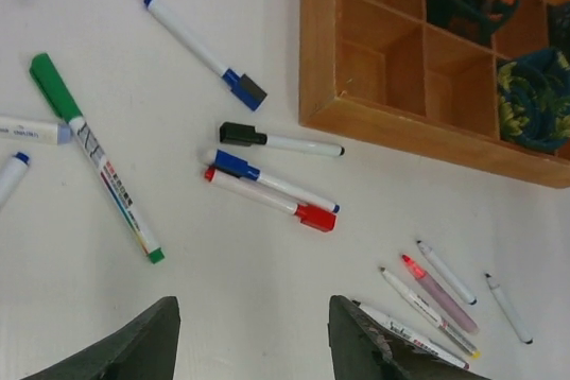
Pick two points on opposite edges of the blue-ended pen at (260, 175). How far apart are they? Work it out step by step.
Physical span: about 11.0 cm
Opposite edges: (204, 154), (339, 206)
Apparent span = sqrt((339 - 204)^2 + (206 - 154)^2) = 145 px
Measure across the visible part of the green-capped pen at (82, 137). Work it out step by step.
Physical span: about 13.8 cm
Opposite edges: (35, 58), (157, 261)
Apparent span = sqrt((157 - 35)^2 + (261 - 58)^2) = 237 px
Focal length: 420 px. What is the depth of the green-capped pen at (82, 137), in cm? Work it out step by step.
Depth = focal length * physical span / apparent span = 420 * 13.8 / 237 = 24.5 cm
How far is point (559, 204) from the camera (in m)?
0.465
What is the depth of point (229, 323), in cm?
28.0
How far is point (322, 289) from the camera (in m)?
0.315
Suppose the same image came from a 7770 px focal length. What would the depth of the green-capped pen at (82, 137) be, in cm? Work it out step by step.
Depth = focal length * physical span / apparent span = 7770 * 13.8 / 237 = 452.4 cm
